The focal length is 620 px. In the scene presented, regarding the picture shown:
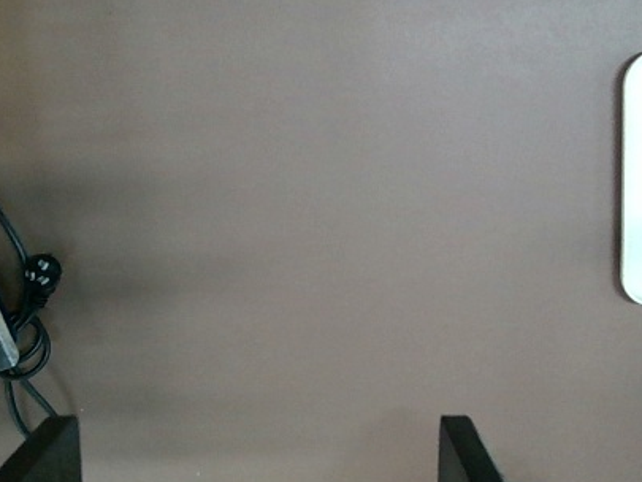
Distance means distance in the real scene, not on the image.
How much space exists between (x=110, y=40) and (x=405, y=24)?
277 mm

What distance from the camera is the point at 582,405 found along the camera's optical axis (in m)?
0.67

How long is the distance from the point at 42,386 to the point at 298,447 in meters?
0.28

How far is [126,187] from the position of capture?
0.60 m

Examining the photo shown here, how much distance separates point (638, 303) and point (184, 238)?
0.47 metres

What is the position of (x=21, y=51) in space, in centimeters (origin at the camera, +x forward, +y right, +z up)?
(56.6, -28.1, 17.8)

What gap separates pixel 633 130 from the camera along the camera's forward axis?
1.943 ft

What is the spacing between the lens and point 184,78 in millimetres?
576

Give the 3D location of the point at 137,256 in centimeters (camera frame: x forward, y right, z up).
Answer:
(62.1, -18.5, -1.5)

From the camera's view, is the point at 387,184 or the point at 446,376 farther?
the point at 446,376

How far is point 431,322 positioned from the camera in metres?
0.65

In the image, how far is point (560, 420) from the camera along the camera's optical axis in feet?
2.22

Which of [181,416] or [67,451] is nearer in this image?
[67,451]

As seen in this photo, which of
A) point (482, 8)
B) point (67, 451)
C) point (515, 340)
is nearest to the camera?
point (67, 451)

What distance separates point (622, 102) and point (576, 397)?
1.031ft

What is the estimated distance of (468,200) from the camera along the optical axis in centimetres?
61.1

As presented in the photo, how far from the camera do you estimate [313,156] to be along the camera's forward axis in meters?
0.60

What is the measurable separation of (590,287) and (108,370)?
20.07 inches

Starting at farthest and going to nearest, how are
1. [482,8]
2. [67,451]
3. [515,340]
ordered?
1. [515,340]
2. [482,8]
3. [67,451]

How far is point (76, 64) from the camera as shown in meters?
0.57

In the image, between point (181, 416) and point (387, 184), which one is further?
point (181, 416)

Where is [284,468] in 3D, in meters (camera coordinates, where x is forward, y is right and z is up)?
(0.688, -0.040, -0.248)

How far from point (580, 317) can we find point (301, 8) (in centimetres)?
42.3
